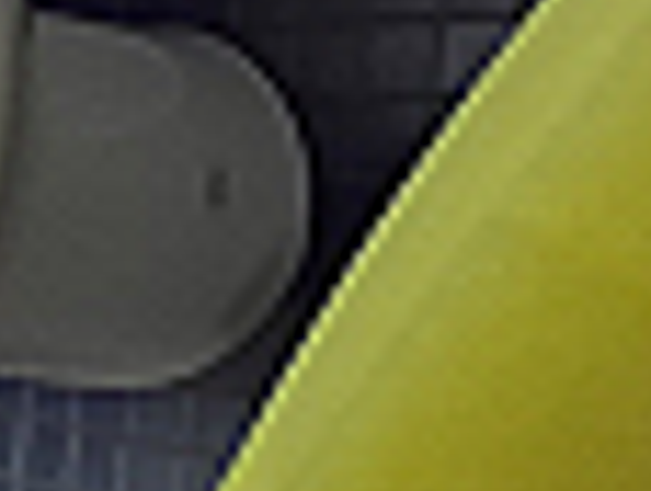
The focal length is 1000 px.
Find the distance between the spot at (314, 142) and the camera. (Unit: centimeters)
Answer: 70.2
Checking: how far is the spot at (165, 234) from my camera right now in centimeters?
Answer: 57.9
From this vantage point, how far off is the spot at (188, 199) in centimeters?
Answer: 59.0
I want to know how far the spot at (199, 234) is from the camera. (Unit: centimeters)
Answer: 60.2
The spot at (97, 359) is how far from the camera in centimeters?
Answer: 61.0
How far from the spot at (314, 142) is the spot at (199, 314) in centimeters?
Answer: 15.1
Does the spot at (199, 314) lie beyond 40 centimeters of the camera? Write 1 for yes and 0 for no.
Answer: 1
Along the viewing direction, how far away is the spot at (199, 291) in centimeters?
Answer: 62.3
